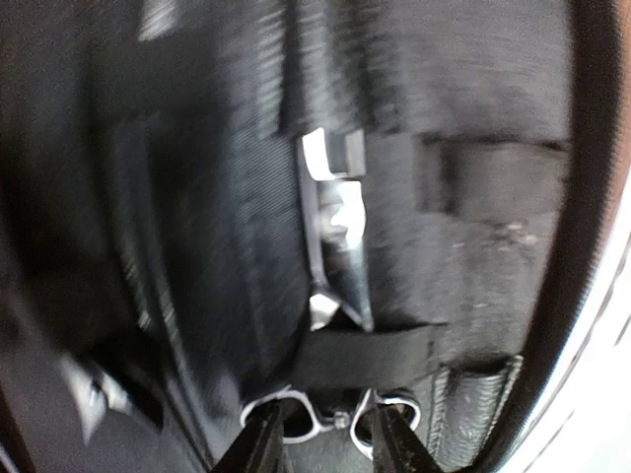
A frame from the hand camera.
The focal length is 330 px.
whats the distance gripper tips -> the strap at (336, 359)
2.4 centimetres
